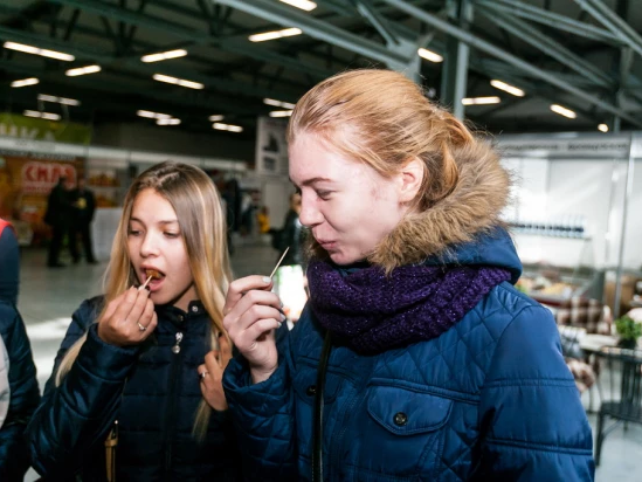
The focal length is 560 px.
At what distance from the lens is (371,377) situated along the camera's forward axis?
103 cm

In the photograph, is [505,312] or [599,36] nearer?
[505,312]

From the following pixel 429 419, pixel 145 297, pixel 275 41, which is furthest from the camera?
pixel 275 41

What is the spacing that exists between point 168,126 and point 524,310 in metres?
25.0

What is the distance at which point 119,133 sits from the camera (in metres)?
23.0

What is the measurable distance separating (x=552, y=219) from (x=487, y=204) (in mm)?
8035

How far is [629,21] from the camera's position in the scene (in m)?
10.7

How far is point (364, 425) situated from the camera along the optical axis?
39.3 inches

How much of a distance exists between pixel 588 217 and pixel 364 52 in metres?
5.99

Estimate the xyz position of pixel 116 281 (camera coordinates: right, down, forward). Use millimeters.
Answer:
(-666, 131, 1804)

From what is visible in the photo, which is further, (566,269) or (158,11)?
(158,11)

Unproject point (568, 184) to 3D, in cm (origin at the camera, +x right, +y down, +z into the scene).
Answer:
(425, -97, 962)

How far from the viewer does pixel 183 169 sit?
5.96 ft

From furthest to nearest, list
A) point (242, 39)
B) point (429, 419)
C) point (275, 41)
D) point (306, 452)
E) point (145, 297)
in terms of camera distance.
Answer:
point (275, 41) → point (242, 39) → point (145, 297) → point (306, 452) → point (429, 419)

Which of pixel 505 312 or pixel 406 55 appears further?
pixel 406 55

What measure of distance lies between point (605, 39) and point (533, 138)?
151 cm

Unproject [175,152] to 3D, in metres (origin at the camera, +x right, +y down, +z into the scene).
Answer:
(-6.48, -3.94, 24.80)

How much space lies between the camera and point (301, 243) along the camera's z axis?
1.36 meters

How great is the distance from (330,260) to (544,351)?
18.3 inches

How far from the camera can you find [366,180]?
1.01 m

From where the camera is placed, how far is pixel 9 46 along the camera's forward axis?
1192 cm

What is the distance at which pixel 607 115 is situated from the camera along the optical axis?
14.7m

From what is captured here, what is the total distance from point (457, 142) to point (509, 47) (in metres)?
11.8
